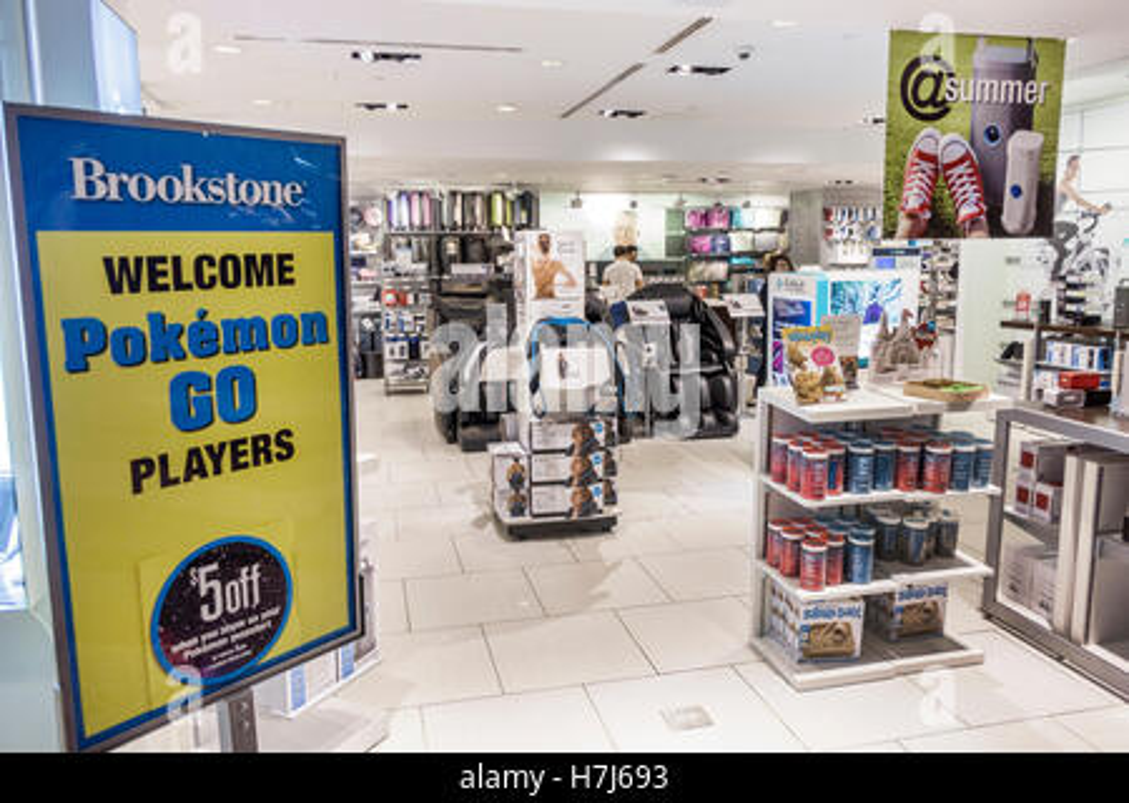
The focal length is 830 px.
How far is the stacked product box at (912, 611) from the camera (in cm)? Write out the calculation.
Edge pixels: (866, 614), (946, 610)
Real size: about 36.1 cm
Size in pixels = sqrt((946 - 866)^2 + (614 - 610)^2) = 80 px
Depth = focal length * real size / size in pixels = 830 * 36.1 / 80 = 374.5 cm
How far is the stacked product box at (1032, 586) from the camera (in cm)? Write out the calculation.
Edge pixels: (1042, 543), (1042, 617)
Real size: about 35.4 cm
Size in pixels = 617 - 543 = 74 px
Depth = focal length * real size / size in pixels = 830 * 35.4 / 74 = 397.1 cm
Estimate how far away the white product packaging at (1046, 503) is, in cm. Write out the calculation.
Edge pixels: (1047, 482), (1047, 523)
Real size: about 18.8 cm
Size in pixels = 523 - 482 = 41 px
Depth = focal length * real size / size in pixels = 830 * 18.8 / 41 = 380.6 cm
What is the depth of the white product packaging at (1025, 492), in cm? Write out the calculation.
Edge pixels: (1025, 470), (1022, 514)
Real size: about 20.9 cm
Size in pixels = sqrt((1025 - 1022)^2 + (514 - 470)^2) = 44 px
Depth = focal length * real size / size in pixels = 830 * 20.9 / 44 = 394.2 cm
